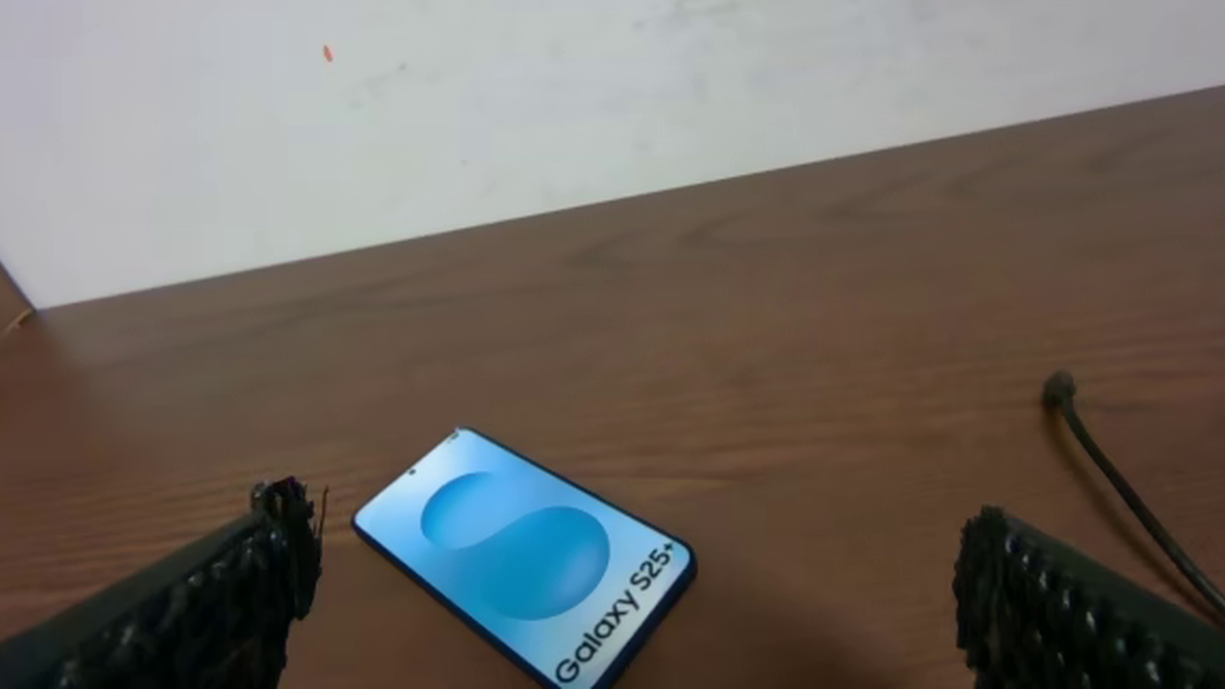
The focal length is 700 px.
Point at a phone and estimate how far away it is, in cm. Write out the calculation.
Pixel: (560, 574)
Endpoints: (467, 621), (572, 484)
Span in pixels = √((572 - 467)² + (621 - 484)²) = 173 px
Actual span ≈ 7.4 cm
Distance from the camera = focal length × actual span / span in pixels = 700 × 7.4 / 173 = 29.9 cm
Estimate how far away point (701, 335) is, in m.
0.425
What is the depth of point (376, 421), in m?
0.410
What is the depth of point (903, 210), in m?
0.511
